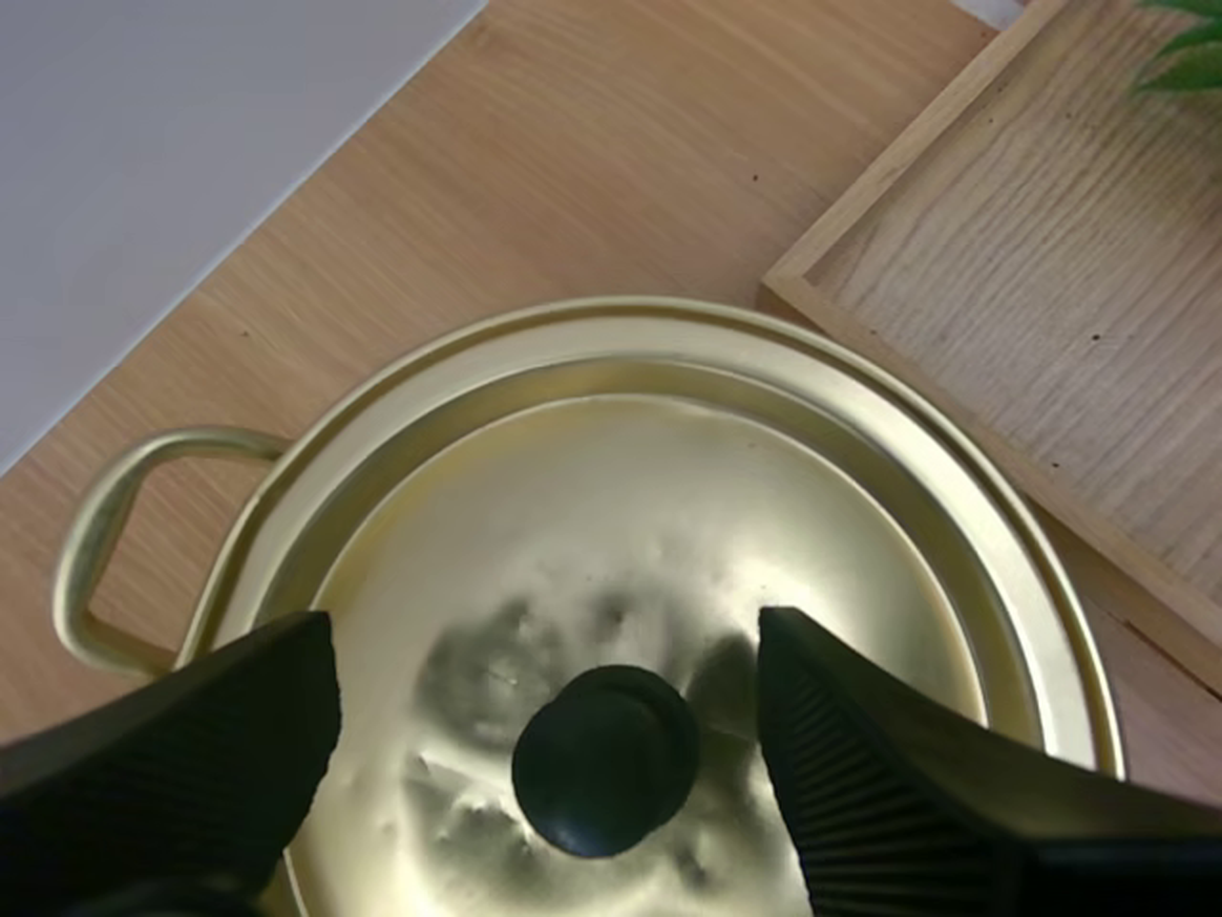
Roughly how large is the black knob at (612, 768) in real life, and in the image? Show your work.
Physical size ~ 2.4 cm
Edge pixels: (552, 700), (662, 824)
Size in pixels = sqrt((662 - 552)**2 + (824 - 700)**2) = 166 px
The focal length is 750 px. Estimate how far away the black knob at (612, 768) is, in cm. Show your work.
Depth = focal length * physical size / size in pixels = 750 * 2.4 / 166 = 10.8 cm
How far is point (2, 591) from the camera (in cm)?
23.0
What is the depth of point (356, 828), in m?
0.136
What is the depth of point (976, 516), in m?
0.134
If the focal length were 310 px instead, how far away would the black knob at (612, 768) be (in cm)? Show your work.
Depth = focal length * physical size / size in pixels = 310 * 2.4 / 166 = 4.5 cm
